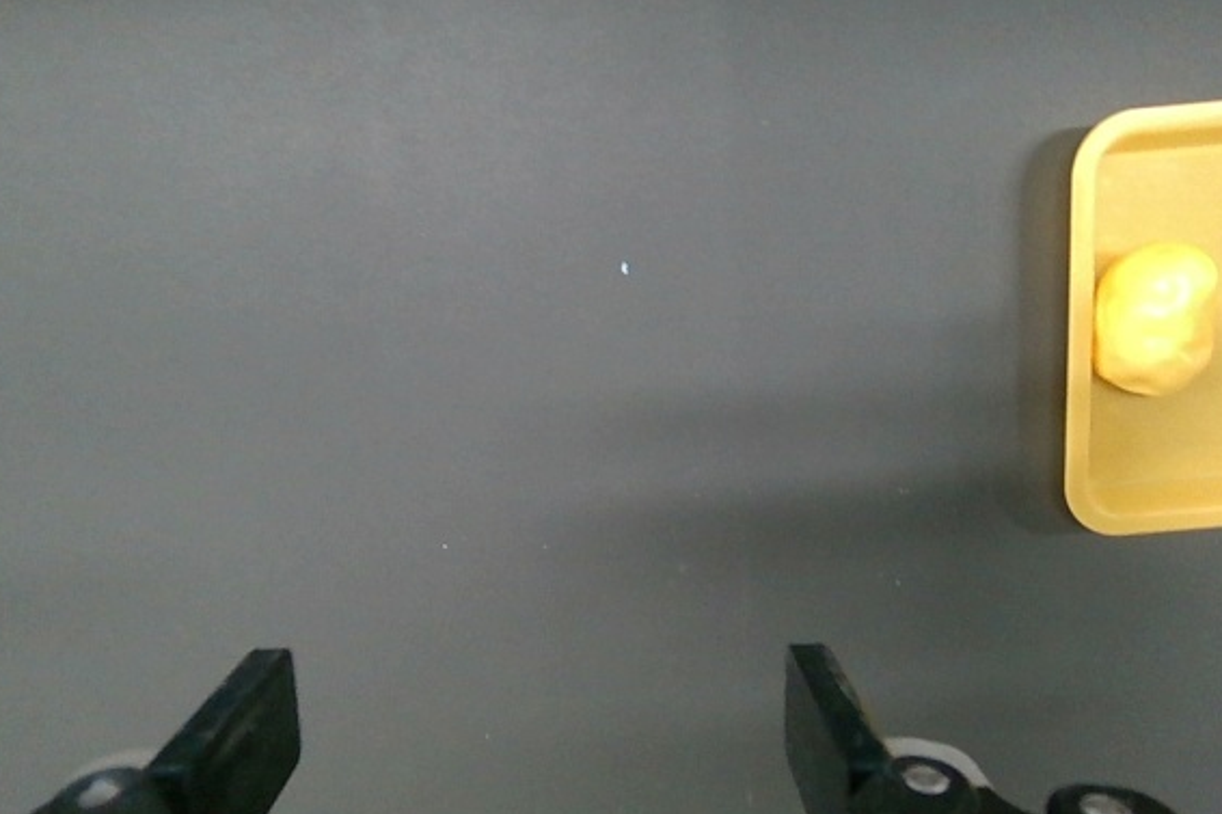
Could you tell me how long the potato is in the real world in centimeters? That's around 9.2 centimeters.
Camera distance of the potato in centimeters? Approximately 48.5 centimeters.
